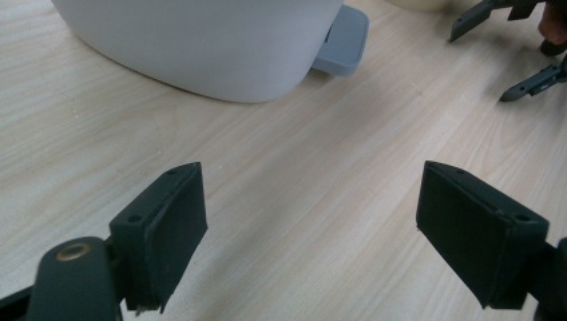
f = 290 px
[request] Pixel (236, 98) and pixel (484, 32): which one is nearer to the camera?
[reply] pixel (236, 98)
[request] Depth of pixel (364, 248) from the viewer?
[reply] 172 millimetres
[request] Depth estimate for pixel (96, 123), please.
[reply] 169 millimetres
